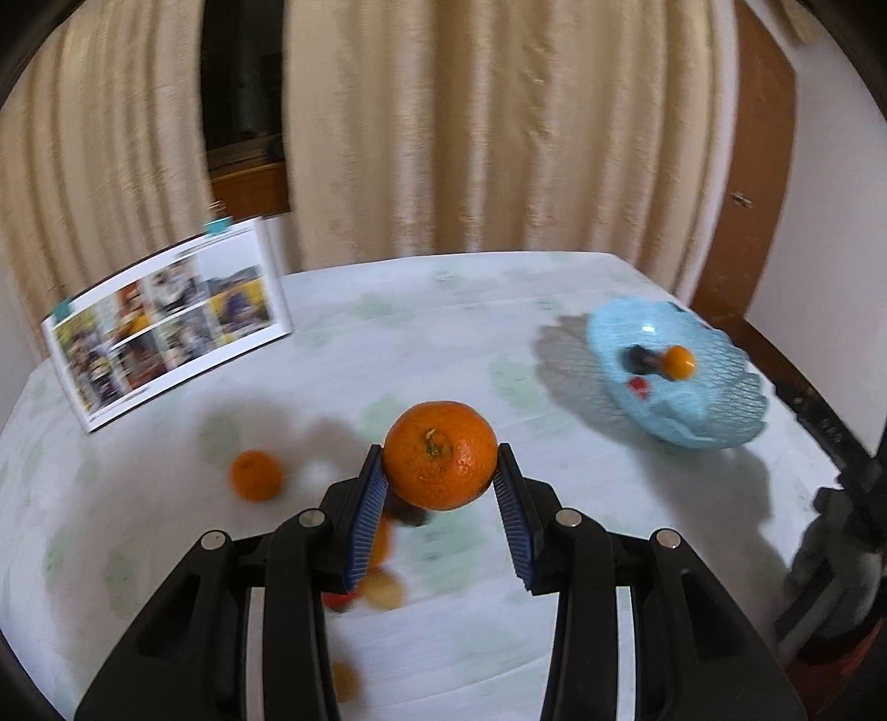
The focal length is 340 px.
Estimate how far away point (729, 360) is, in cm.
29.0
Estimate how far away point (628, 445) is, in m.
0.26
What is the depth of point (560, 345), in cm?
36.6
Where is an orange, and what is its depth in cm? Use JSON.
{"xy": [442, 451], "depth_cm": 10.1}
